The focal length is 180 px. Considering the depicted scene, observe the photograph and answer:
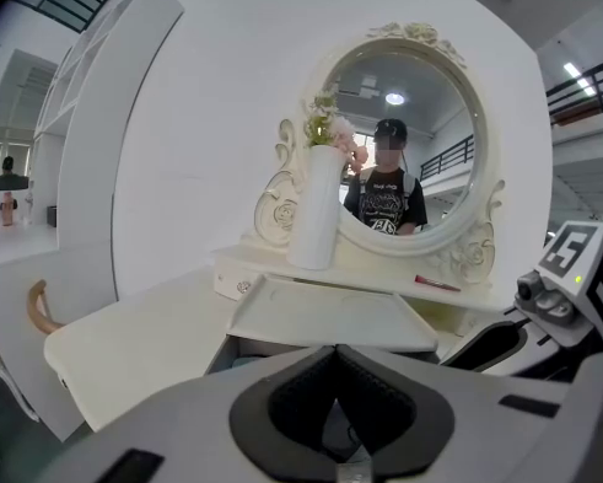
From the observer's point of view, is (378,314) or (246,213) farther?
(246,213)

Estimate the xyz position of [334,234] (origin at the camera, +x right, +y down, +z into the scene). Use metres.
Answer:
(0.065, -0.015, 0.362)

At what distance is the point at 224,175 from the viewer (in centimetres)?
47.8

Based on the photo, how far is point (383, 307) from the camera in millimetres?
251

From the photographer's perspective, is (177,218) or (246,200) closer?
(246,200)

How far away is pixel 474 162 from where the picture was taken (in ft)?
1.172

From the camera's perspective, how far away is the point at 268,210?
1.469 feet

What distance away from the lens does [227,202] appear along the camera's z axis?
0.480 m

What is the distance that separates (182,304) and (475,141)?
816 millimetres

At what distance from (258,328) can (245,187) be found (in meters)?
0.376

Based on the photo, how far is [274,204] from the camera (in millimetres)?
443

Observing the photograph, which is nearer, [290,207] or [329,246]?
[329,246]

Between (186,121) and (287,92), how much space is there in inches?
13.10

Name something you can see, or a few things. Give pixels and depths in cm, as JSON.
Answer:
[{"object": "vase", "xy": [311, 208], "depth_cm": 34.1}, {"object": "lid", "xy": [324, 312], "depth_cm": 22.5}, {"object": "makeup stick", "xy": [437, 280], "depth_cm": 38.7}]

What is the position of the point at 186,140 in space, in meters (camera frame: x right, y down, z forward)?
(-0.355, -0.305, 0.503)

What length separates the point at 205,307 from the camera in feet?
1.081

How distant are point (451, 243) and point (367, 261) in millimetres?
226

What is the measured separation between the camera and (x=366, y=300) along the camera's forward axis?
0.271 meters
